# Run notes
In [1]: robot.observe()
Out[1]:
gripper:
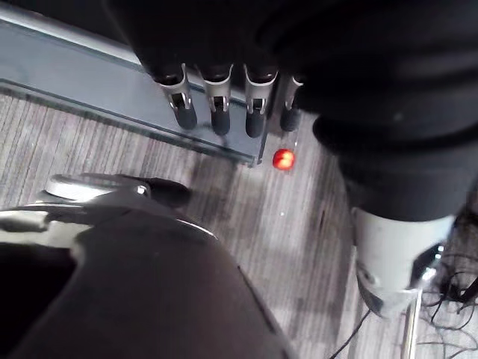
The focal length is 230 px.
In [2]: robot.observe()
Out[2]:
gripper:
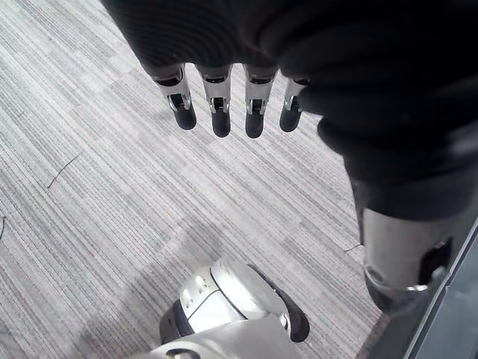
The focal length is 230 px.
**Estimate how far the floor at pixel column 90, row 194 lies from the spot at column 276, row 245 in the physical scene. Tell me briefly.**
Roughly 44.6 centimetres.

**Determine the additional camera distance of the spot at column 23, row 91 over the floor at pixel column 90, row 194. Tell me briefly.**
Around 7.9 centimetres deeper.

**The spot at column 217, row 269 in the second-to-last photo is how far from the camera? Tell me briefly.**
Approximately 15.0 centimetres.

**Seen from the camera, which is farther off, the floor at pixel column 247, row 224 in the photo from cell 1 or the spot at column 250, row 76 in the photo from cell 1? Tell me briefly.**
My answer is the floor at pixel column 247, row 224 in the photo from cell 1.

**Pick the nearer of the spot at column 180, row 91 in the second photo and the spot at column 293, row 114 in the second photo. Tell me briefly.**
I'd say the spot at column 180, row 91 in the second photo.

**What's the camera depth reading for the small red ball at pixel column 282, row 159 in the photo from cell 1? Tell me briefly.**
Somewhere near 54.6 centimetres.

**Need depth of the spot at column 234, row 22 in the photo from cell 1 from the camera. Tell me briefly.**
Roughly 6.2 centimetres.

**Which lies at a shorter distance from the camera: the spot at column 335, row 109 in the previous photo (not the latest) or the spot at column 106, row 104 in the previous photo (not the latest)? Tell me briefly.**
That would be the spot at column 335, row 109 in the previous photo (not the latest).

